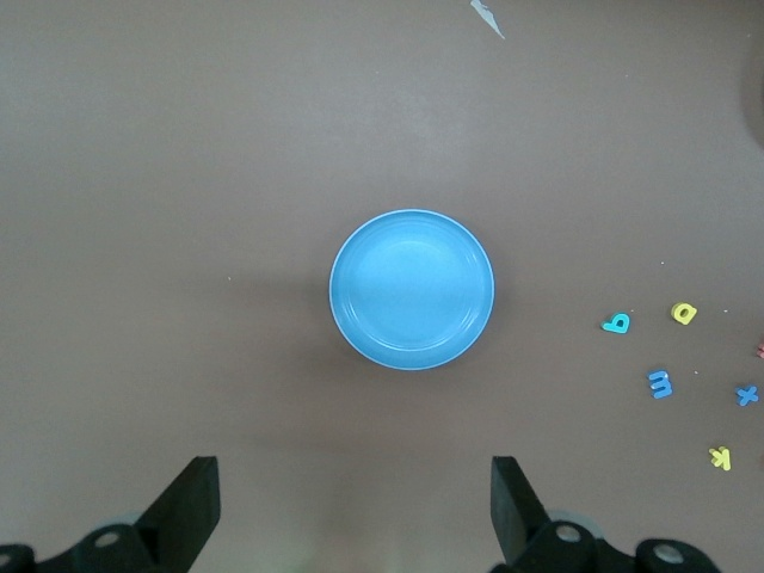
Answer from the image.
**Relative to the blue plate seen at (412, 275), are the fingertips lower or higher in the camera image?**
The fingertips are lower in the camera image.

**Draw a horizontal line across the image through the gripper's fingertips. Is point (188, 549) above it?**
No.

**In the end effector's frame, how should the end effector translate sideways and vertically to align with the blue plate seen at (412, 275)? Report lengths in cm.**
The sideways and vertical offset from the gripper's axis to the blue plate seen at (412, 275) is 4.2 cm right and 4.7 cm up.

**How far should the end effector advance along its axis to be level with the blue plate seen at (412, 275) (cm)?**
Along the tool axis, the blue plate seen at (412, 275) sits beyond the tool tip by 40.7 cm.

